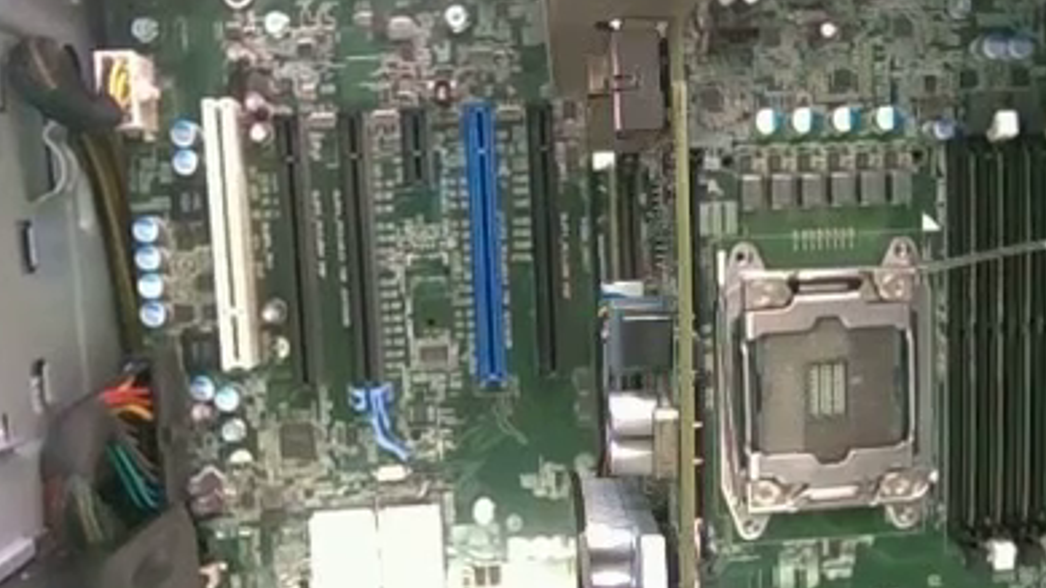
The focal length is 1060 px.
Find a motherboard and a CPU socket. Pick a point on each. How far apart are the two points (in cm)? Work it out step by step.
Motherboard: pixel (395, 261), depth: about 35.3 cm
CPU socket: pixel (824, 345), depth: about 36.5 cm
Offset in the image plane: about 14.9 cm
Depth offset = 36.5 - 35.3 = 1.2 cm
Distance = sqrt(offset in the image plane^2 + depth offset^2) = sqrt(14.9^2 + 1.2^2) = 14.9 cm
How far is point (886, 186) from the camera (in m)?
0.362
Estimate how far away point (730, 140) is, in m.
0.357
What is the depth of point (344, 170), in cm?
34.5
